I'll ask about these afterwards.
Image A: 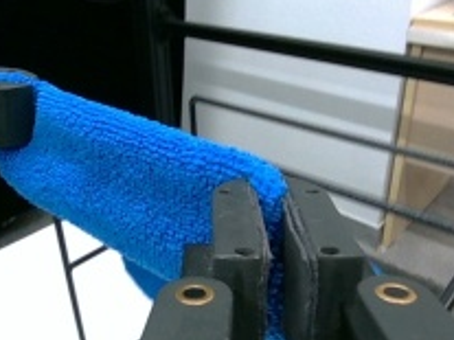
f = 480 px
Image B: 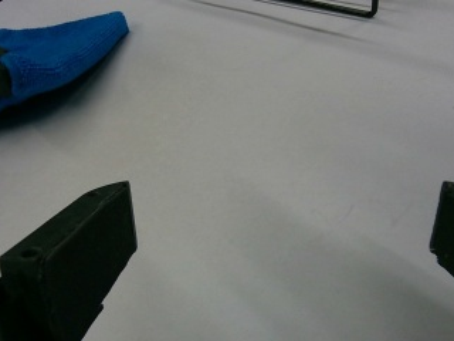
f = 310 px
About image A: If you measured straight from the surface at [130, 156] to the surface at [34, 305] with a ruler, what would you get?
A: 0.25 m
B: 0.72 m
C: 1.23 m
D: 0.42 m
D
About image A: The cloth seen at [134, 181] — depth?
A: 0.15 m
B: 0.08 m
A
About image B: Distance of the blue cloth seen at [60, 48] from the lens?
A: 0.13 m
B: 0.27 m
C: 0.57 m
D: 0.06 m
B
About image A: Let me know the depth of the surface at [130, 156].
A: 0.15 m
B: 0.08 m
A
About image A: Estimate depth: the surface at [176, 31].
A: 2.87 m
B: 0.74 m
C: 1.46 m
C
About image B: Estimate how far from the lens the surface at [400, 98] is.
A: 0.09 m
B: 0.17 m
B
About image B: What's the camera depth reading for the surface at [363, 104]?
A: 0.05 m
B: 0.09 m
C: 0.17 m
C
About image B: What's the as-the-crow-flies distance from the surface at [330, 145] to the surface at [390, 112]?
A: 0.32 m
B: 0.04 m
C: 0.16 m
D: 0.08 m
B
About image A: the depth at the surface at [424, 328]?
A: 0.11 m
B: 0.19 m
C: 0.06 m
C
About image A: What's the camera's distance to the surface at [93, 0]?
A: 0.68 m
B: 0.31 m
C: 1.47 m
C
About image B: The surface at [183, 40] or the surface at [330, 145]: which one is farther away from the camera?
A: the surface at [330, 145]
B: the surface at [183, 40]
B
